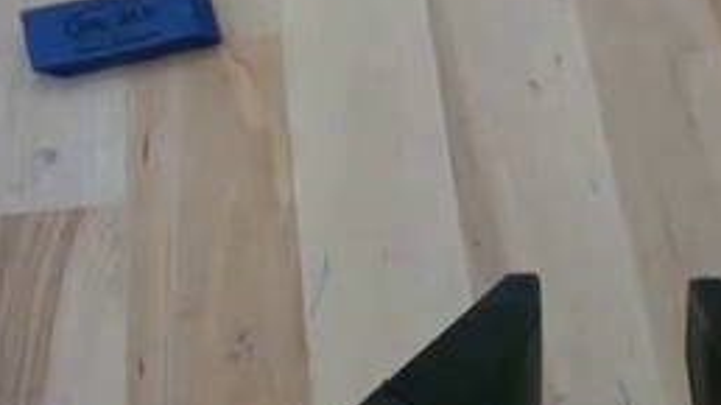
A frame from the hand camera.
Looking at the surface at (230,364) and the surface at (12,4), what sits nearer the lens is the surface at (230,364).
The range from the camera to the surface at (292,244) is 245 mm.
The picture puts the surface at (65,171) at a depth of 254 mm.
